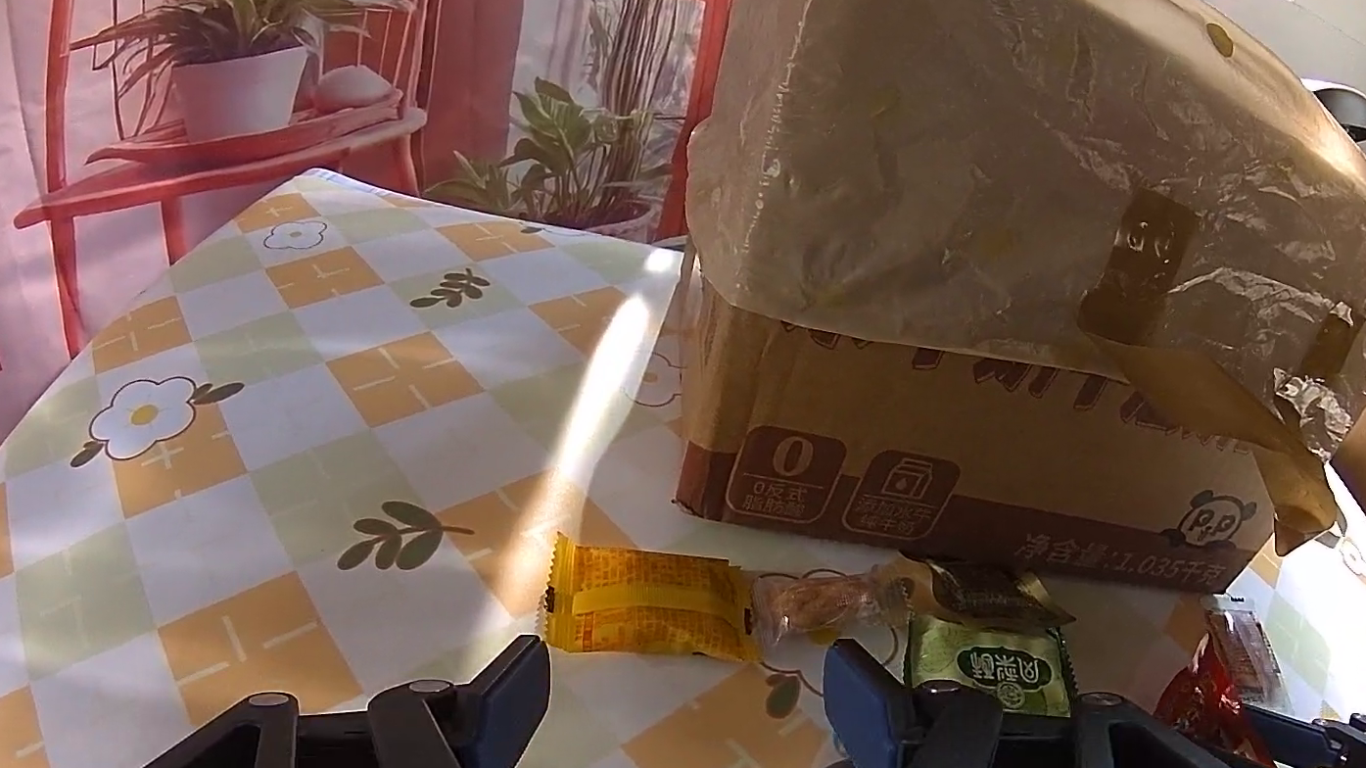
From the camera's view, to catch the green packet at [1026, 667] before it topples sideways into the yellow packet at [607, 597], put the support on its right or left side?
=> left
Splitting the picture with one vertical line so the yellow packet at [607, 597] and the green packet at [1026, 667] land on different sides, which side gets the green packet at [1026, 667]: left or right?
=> right
